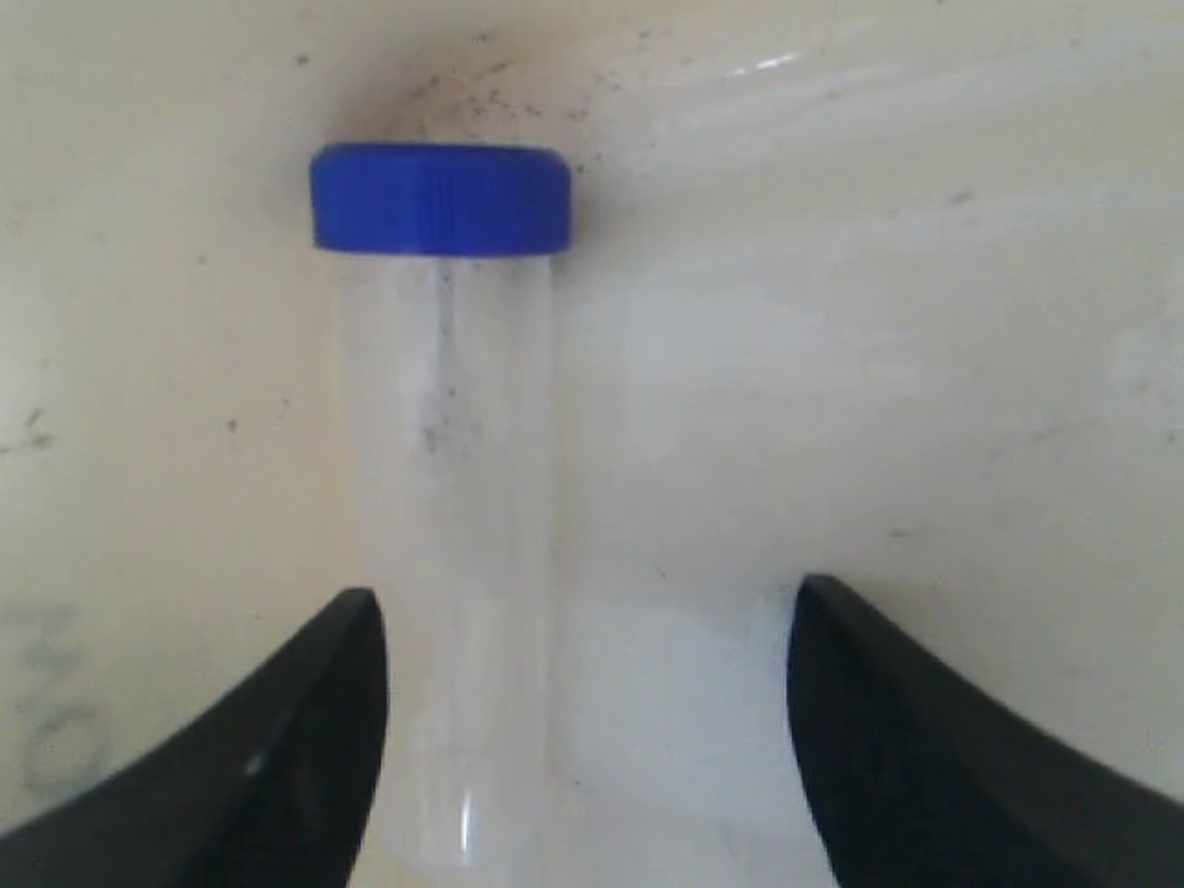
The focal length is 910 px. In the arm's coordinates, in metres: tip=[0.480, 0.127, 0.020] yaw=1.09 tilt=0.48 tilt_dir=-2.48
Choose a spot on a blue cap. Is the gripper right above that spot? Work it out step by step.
Blue cap: at (443, 202)
Where the gripper would land: (628, 609)
Error right in the picture ≈ -0.014 m
Error up in the picture ≈ 0.057 m
Picture right, in the arm's axes = (cos(yaw), sin(yaw)) = (cos(1.09), sin(1.09)) = (0.462, 0.887)
Picture up, in the arm's axes = (-sin(yaw), cos(yaw)) = (-0.887, 0.462)
Move = error right × picture right + error up × picture up = -0.014 × (0.462, 0.887) + 0.057 × (-0.887, 0.462) = (-0.057, 0.014) m
Goal = tip + move = (0.480, 0.127) + (-0.057, 0.014) = (0.423, 0.141) m
Distance to move = √((-0.057)² + 0.014²) = 0.059 m
Lined up (within 0.02 m)? 0.059 ≥ 0.02, so no
